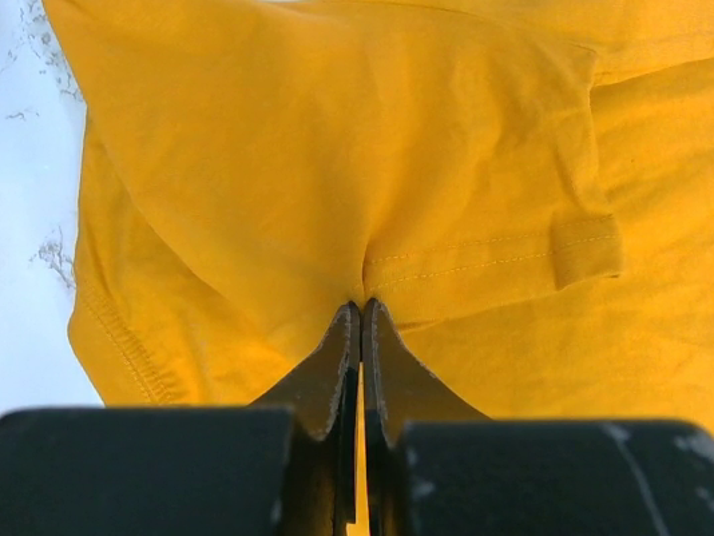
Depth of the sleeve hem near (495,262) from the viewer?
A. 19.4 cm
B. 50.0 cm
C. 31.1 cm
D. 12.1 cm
A
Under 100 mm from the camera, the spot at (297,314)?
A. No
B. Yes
A
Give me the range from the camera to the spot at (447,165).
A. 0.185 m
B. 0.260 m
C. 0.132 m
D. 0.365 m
A
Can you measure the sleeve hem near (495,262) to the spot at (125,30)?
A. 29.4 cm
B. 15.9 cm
B
